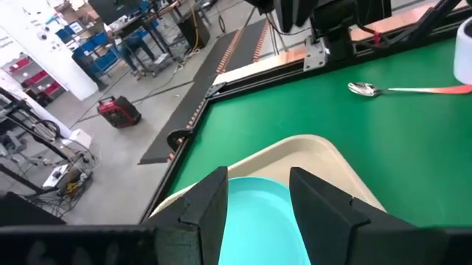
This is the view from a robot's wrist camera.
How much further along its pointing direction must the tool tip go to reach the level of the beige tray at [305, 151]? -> about 27.3 cm
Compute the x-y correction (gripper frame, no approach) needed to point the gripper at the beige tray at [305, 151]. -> 10.2 cm right, 10.8 cm down
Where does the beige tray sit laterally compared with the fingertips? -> 10.2 cm right
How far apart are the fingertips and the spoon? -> about 40.1 cm
